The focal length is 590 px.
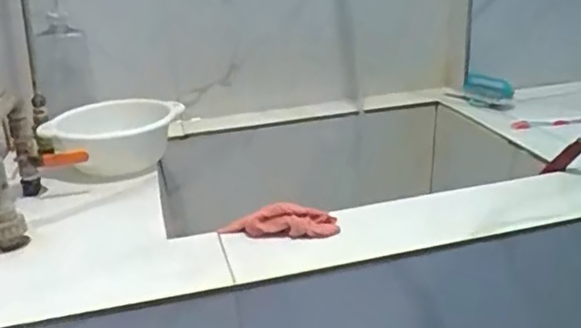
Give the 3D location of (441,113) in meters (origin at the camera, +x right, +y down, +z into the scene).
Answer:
(0.324, -0.109, 1.274)

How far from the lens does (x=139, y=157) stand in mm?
969

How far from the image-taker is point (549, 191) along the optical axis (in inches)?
33.61

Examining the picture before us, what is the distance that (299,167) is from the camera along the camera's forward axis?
3.825ft

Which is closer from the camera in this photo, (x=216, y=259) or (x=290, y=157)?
(x=216, y=259)

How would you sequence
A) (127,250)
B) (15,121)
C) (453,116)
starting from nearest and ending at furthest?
(127,250) < (15,121) < (453,116)

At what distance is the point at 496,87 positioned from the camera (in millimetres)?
1305

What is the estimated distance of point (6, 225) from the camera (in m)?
0.737

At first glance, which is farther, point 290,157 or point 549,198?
point 290,157

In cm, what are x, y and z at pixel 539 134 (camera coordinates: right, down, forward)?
(49.3, -5.9, 117.3)

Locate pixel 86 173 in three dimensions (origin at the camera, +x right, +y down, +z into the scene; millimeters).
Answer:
(-322, 15, 934)

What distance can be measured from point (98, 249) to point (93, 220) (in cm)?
5.1

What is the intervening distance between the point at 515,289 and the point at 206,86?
0.746 m

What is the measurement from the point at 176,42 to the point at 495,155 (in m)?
0.711

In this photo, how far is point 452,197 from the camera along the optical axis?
85.0 centimetres

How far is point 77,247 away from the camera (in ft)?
2.574

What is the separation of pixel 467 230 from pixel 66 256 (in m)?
0.520

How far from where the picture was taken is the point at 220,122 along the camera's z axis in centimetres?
118.6

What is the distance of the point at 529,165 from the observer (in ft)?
3.944

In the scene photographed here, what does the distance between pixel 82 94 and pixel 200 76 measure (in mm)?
259

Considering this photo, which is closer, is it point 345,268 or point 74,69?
point 345,268

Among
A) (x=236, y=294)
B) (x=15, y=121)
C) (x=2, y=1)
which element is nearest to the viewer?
(x=236, y=294)

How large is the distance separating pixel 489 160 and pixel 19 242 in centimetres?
95.2
